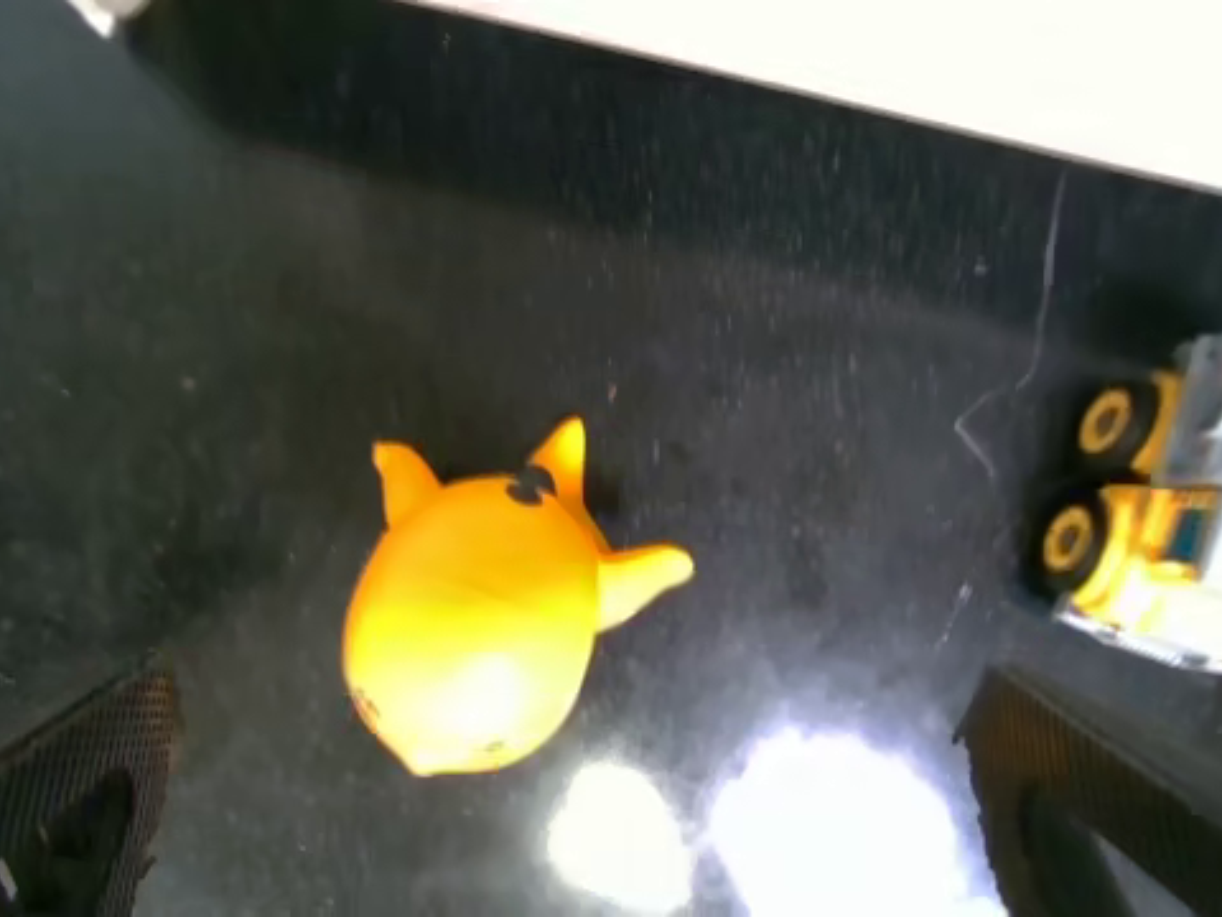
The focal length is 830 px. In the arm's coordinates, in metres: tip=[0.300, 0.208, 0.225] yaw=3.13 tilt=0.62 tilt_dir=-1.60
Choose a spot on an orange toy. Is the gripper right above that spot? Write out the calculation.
Orange toy: pixel (484, 625)
Spot straight below the gripper: (543, 684)
Offset right in the picture ≈ -0.013 m
Offset up in the picture ≈ 0.013 m
Picture right, in the arm's axes = (cos(yaw), sin(yaw)) = (cos(3.13), sin(3.13)) = (-1.000, 0.012)
Picture up, in the arm's axes = (-sin(yaw), cos(yaw)) = (-0.012, -1.000)
Move = offset right × picture right + offset up × picture up = -0.013 × (-1.000, 0.012) + 0.013 × (-0.012, -1.000) = (0.013, -0.013) m
Goal = tip + move = (0.300, 0.208) + (0.013, -0.013) = (0.313, 0.195) m
Length of the move = √(0.013² + (-0.013)²) = 0.018 m
Lined up (within 0.02 m)? 0.018 < 0.02, so yes
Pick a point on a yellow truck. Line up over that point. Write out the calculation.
Yellow truck: pixel (1218, 497)
Spot straight below the gripper: (543, 684)
Offset right in the picture ≈ 0.187 m
Offset up in the picture ≈ 0.049 m
Picture right, in the arm's axes = (cos(yaw), sin(yaw)) = (cos(3.13), sin(3.13)) = (-1.000, 0.012)
Picture up, in the arm's axes = (-sin(yaw), cos(yaw)) = (-0.012, -1.000)
Move = offset right × picture right + offset up × picture up = 0.187 × (-1.000, 0.012) + 0.049 × (-0.012, -1.000) = (-0.188, -0.047) m
Goal = tip + move = (0.300, 0.208) + (-0.188, -0.047) = (0.112, 0.161) m
Length of the move = √((-0.188)² + (-0.047)²) = 0.194 m
Already lined up (within 0.02 m)? 0.194 ≥ 0.02, so no
